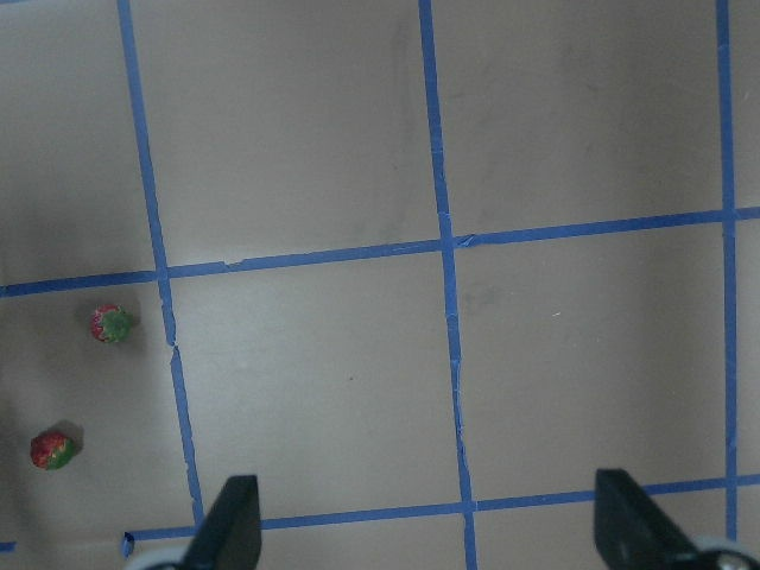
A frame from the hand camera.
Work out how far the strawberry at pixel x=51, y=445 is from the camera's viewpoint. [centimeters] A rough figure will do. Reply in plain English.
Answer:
Around 47 cm.
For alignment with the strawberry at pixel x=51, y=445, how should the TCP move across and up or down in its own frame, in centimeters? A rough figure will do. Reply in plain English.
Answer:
You'd move 30 cm left and 11 cm down.
